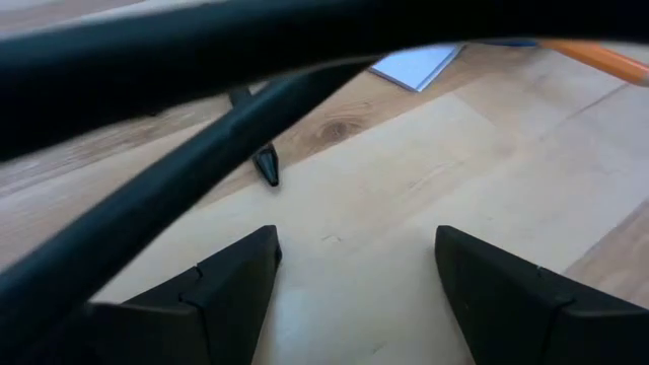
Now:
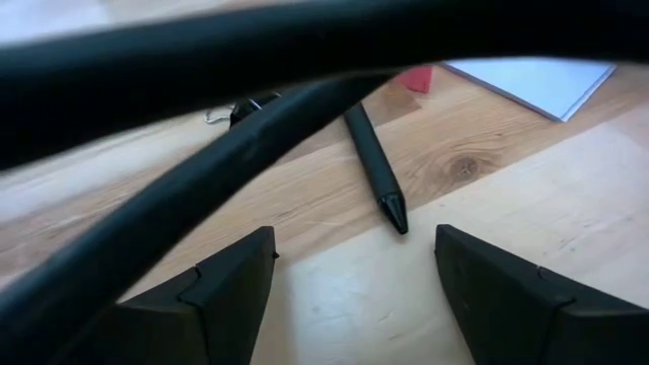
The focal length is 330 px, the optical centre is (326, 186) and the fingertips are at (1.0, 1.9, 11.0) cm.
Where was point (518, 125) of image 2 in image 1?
[382, 95]
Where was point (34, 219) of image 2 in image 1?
out of view
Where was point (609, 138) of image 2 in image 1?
[452, 104]
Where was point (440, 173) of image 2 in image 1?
[313, 136]
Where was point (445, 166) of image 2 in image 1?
[318, 130]
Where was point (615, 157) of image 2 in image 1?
[456, 118]
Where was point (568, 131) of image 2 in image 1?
[421, 99]
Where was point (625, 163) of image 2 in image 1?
[463, 122]
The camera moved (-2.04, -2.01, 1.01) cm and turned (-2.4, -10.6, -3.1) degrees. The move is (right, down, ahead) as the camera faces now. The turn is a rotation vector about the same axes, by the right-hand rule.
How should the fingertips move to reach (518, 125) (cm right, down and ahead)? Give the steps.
Same point in image 1: (382, 95)
Lens distortion: small
Corrected for the turn = (382, 95) rotated by (2.4, 10.6, 3.1) degrees = (454, 80)
Parallax in x = 454 - 518 = -64 px
Pixels from centre = 454 - 326 = 128 px
Depth = (focal length * move right - pixels from centre * move ahead) / parallax = (330 * (-2.04) - 128 * 1.01) / (-64) = (-673.2 - 129.28) / (-64) = -802.48 / (-64) = 12.5 cm
Right of the camera = (x - centre x) * depth / focal length = (518 - 326) * 12.5 / 330 = 7.3 cm
Down from the camera = (y - centre y) * depth / focal length = (125 - 186) * 12.5 / 330 = -2.3 cm
From the fingertips = (right, down, depth) - fingertips = (7.3, -2.3, 12.5) - (1.0, 1.9, 11.0) = (6.3, -4.2, 1.5) cm
Would the fingertips close on that exact spot? no
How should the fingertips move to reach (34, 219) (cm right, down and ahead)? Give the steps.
Same point in image 1: out of view, so can't triangulate
Depth by eye ~ 12.9 cm
Right of the camera ~ -11.6 cm
Down from the camera ~ 1.3 cm
From the fingertips = (right, down, depth) - fingertips = (-11.6, 1.3, 12.9) - (1.0, 1.9, 11.0) = (-12.6, -0.6, 1.9) cm
Would the fingertips close on that exact spot? no
